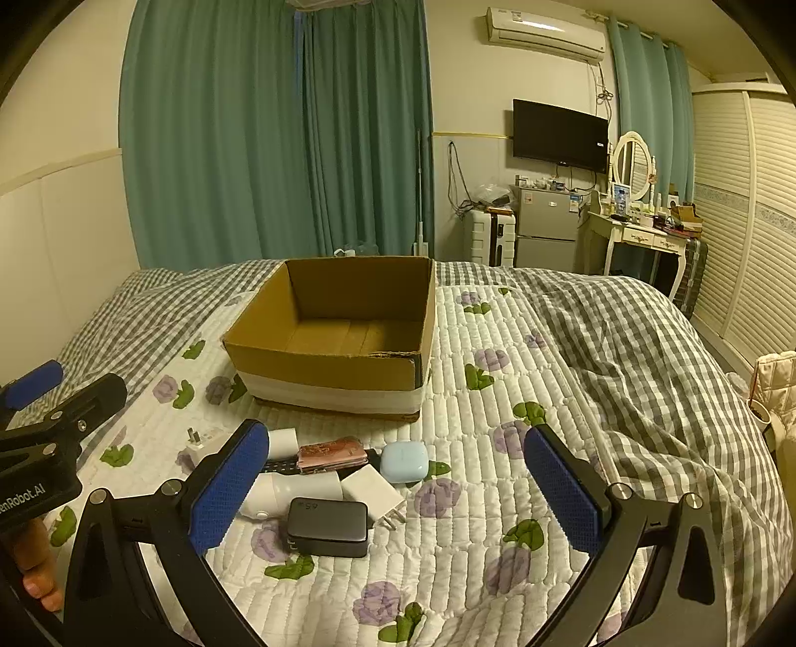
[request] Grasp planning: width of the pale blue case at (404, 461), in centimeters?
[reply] roughly 5 centimeters
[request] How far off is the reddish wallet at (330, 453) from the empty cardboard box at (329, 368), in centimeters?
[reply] roughly 9 centimeters
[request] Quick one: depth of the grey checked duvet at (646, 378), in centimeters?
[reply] roughly 25 centimeters
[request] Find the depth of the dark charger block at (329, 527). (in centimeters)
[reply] roughly 21 centimeters
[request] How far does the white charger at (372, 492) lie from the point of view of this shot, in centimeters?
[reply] roughly 26 centimeters
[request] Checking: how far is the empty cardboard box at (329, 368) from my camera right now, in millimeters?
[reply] roughly 292 millimeters
